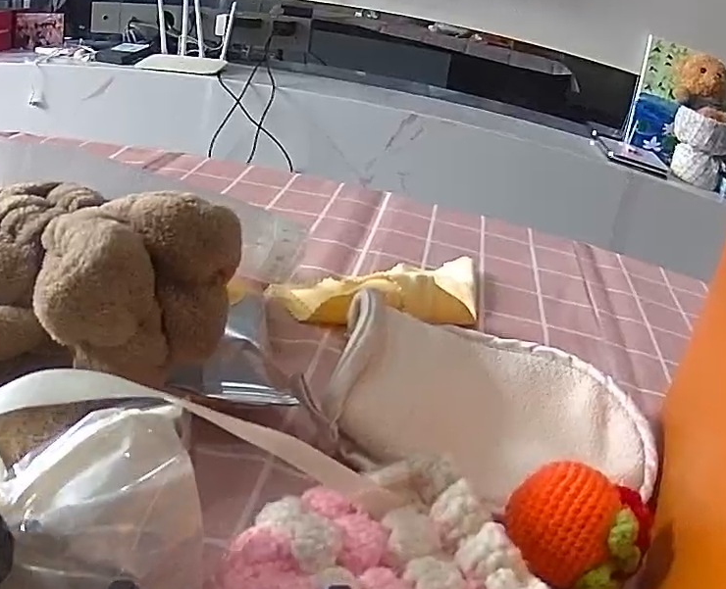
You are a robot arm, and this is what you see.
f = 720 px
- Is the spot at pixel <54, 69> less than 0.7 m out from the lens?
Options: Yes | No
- No
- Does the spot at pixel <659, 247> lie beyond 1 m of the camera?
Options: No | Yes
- Yes
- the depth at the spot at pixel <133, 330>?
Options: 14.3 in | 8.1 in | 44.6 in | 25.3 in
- 8.1 in
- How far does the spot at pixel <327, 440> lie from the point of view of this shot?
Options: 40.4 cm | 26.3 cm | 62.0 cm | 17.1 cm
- 26.3 cm
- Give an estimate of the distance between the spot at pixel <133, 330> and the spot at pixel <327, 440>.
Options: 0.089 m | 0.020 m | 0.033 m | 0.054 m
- 0.089 m
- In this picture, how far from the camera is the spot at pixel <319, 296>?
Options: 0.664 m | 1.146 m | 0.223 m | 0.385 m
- 0.385 m
